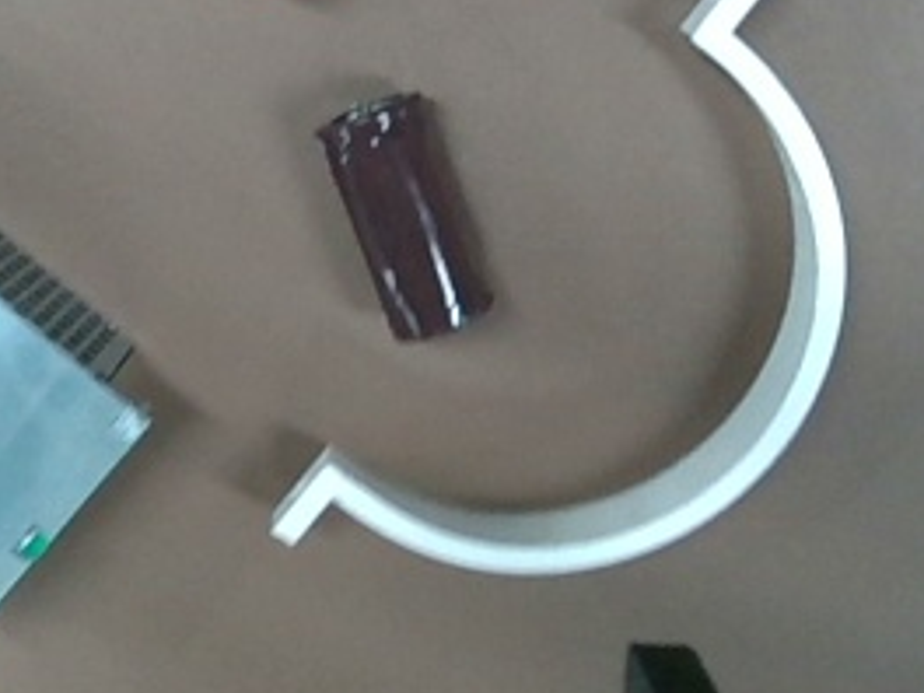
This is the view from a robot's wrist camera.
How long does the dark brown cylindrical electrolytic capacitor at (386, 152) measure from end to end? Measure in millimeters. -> I'd put the dark brown cylindrical electrolytic capacitor at (386, 152) at 64 mm.
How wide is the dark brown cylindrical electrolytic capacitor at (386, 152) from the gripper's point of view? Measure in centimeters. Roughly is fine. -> 3 cm or so.
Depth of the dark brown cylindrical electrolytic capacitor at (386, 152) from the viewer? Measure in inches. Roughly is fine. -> 14 in from the camera.
